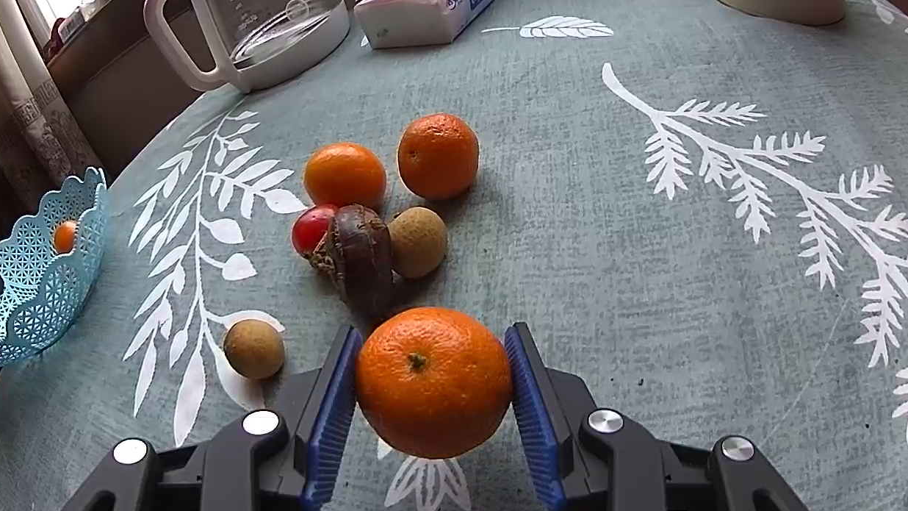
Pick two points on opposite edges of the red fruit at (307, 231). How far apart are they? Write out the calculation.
Physical span ≈ 2.4 cm
Endpoints: (296, 250), (324, 205)
Span in the image = √((324 - 296)² + (250 - 205)²) = 53 px
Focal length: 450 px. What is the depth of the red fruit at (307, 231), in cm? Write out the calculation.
Depth = focal length × physical span / span in the image = 450 × 2.4 / 53 = 20.4 cm
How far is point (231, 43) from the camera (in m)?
0.417
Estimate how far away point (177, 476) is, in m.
0.061
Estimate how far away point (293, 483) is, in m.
0.063
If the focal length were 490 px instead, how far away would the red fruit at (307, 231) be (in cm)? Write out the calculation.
Depth = focal length × physical span / span in the image = 490 × 2.4 / 53 = 22.2 cm
